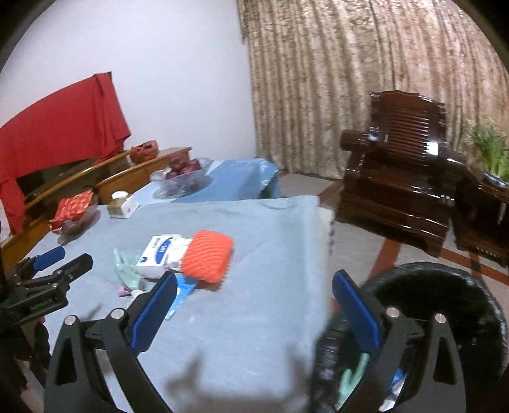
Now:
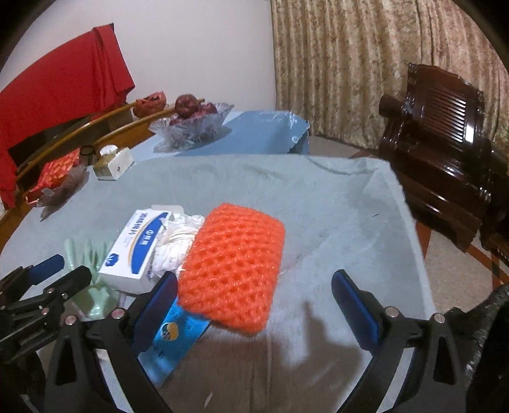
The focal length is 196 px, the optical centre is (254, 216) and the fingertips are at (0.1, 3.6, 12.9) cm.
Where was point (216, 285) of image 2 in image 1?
[197, 267]
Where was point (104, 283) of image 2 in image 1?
[137, 272]
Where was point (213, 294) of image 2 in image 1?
[196, 271]
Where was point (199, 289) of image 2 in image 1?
[189, 269]
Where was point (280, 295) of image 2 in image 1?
[230, 273]
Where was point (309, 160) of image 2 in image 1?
[258, 202]
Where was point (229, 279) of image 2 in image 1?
[203, 264]
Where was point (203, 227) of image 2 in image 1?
[191, 242]
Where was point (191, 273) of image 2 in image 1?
[185, 262]
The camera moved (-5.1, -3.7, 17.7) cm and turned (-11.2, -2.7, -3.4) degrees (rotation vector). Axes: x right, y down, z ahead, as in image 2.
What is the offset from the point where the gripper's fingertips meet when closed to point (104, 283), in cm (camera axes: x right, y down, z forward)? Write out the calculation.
Same point in image 1: (137, 272)
Lens distortion: large, but it mostly cancels out here
With the camera's turn undone = (137, 272) rotated by (11.2, 2.7, 3.4) degrees = (151, 225)
Parallax in y = 225 − 283 = -58 px
Pixels from centre = 225 − 216 = 9 px
Depth = (focal length × move down − pixels from centre × move ahead) ÷ parallax = (196 × (-3.7) − 9 × 17.7) ÷ (-58) = (-725.2 − 159.3) ÷ (-58) = -884.5 ÷ (-58) = 15.2 cm
Right of the camera ≈ -15.8 cm
Down from the camera ≈ 7.1 cm
From the fingertips = (right, down, depth) − fingertips = (-15.8, 7.1, 15.2) − (0.1, 3.6, 12.9) = (-15.9, 3.5, 2.3) cm
Between the fingers? no
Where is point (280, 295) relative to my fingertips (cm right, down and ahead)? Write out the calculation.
Same point in image 1: (230, 273)
Lens distortion: small
With the camera's turn undone = (230, 273) rotated by (11.2, 2.7, 3.4) degrees = (238, 232)
Parallax in y = 232 − 295 = -63 px
Pixels from centre = 232 − 216 = 16 px
Depth = (focal length × move down − pixels from centre × move ahead) ÷ parallax = (196 × (-3.7) − 16 × 17.7) ÷ (-63) = (-725.2 − 283.2) ÷ (-63) = -1008.4 ÷ (-63) = 16.0 cm
Right of the camera ≈ 2.3 cm
Down from the camera ≈ 6.9 cm
From the fingertips = (right, down, depth) − fingertips = (2.3, 6.9, 16.0) − (0.1, 3.6, 12.9) = (2.2, 3.3, 3.1) cm
Between the fingers? no
